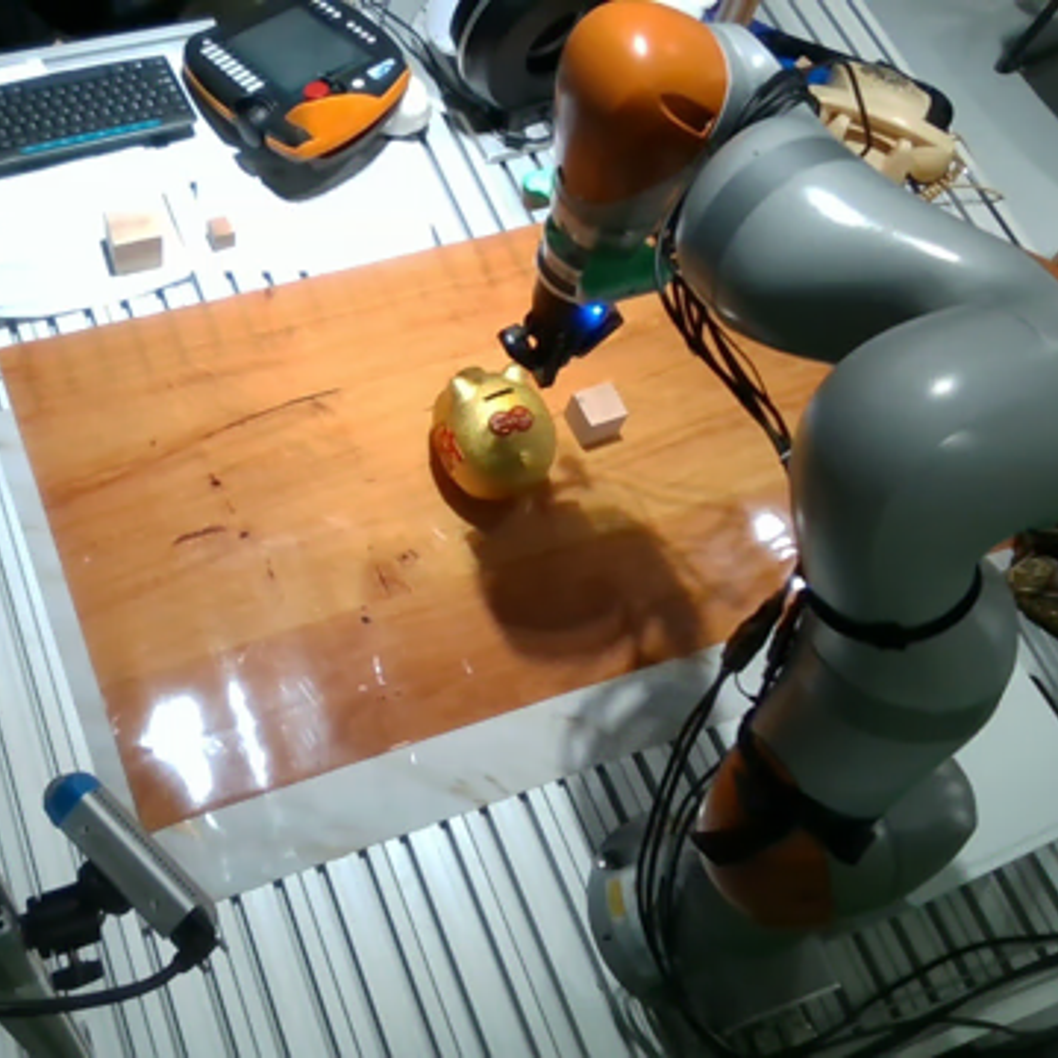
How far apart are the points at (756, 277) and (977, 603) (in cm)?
24.0
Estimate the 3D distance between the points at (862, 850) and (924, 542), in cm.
28.9
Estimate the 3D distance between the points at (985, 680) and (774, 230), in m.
0.310
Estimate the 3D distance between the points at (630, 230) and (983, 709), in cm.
46.2
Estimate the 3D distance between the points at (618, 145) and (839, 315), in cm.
23.9
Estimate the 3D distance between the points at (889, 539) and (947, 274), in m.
0.180
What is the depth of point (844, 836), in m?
0.912
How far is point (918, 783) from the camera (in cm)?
88.9
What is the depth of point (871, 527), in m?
0.732
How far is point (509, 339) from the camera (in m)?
1.255
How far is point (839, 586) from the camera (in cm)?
79.2
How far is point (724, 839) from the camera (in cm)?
96.3
